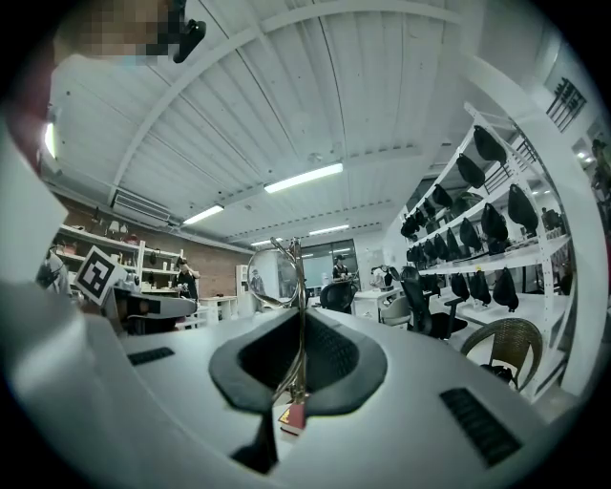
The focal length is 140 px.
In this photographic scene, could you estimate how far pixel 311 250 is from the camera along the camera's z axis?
5.217m

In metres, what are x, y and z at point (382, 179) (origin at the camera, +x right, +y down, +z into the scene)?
(1.565, -1.230, 2.595)

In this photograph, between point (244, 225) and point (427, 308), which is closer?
point (427, 308)

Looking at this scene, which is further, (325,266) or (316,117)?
(325,266)

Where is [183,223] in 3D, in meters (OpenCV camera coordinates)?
(-2.675, -0.366, 2.611)

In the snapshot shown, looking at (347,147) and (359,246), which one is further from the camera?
(359,246)

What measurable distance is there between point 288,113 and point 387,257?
15.137 ft

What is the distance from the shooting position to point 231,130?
54.88 inches

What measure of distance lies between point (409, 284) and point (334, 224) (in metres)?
3.199

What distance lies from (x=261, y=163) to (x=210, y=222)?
2.609 m

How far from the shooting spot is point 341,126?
4.992ft

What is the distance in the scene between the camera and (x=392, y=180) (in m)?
2.609

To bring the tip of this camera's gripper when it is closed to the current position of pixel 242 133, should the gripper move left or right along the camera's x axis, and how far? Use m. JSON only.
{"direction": "left", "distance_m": 0.767}

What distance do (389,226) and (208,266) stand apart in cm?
608.7

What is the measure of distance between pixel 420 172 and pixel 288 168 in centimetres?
256.4

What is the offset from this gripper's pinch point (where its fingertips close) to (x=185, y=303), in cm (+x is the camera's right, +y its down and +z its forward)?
(-17.6, 4.5, 6.6)

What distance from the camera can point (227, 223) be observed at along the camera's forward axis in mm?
3815

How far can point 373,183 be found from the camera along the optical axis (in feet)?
9.026

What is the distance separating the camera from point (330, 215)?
157.27 inches

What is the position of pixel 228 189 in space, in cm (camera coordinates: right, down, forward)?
(-145.5, -95.2, 247.1)

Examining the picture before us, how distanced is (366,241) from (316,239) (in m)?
1.716

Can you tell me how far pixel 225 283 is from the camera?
457.1cm

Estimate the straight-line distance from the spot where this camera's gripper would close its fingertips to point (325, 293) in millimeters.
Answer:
807

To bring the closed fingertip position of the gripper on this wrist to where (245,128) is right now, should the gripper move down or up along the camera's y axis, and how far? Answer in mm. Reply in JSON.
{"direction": "up", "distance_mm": 1399}

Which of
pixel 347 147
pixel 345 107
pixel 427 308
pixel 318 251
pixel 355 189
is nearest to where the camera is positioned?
pixel 427 308

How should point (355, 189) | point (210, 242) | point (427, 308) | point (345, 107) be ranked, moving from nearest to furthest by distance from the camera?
point (427, 308) → point (345, 107) → point (355, 189) → point (210, 242)

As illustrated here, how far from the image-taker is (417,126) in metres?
1.393
